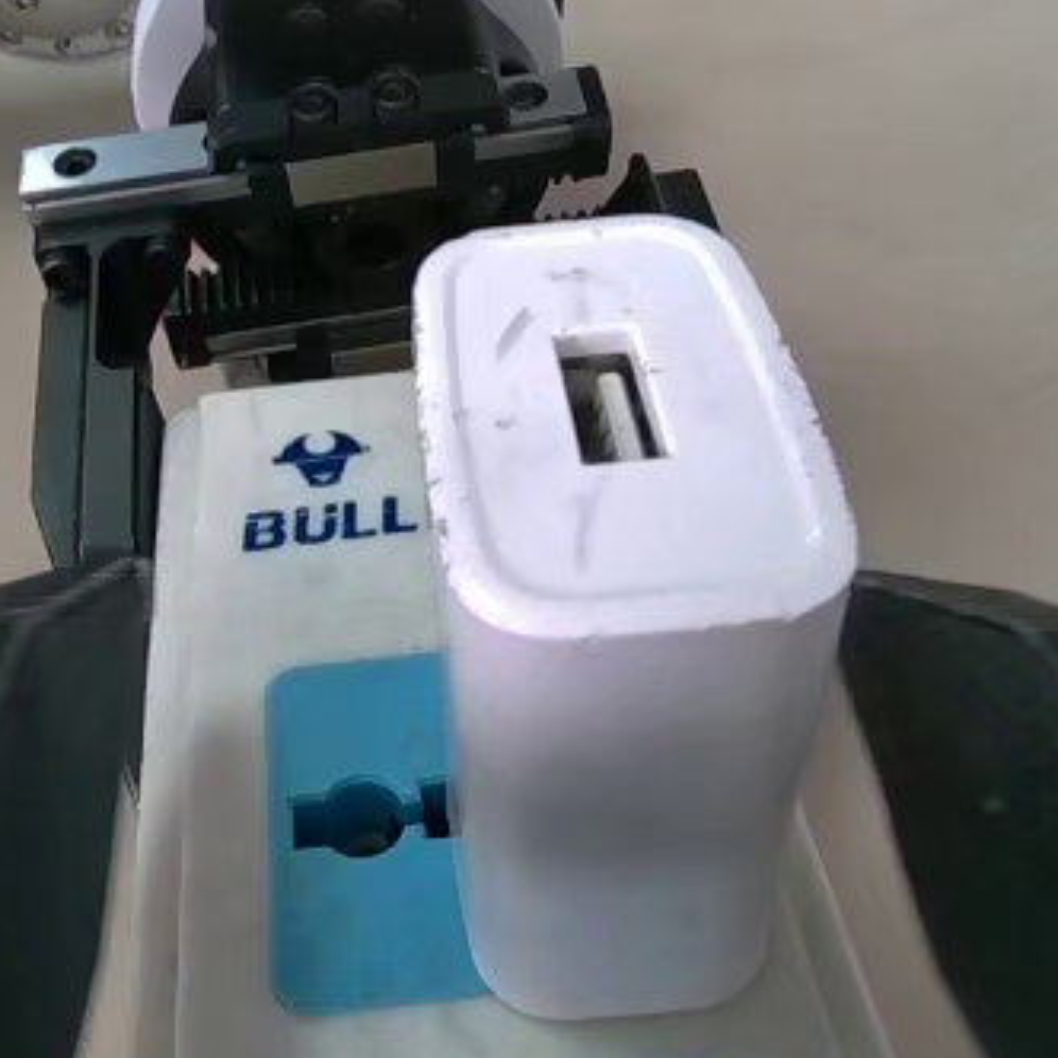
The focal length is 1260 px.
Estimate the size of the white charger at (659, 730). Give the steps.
True span ≈ 6.1 cm
Edges: (614, 217), (684, 1007)
Span in pixels = sqrt((684 - 614)^2 + (1007 - 217)^2) = 793 px
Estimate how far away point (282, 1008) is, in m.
0.095
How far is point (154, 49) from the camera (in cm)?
17.6
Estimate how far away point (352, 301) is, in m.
0.177
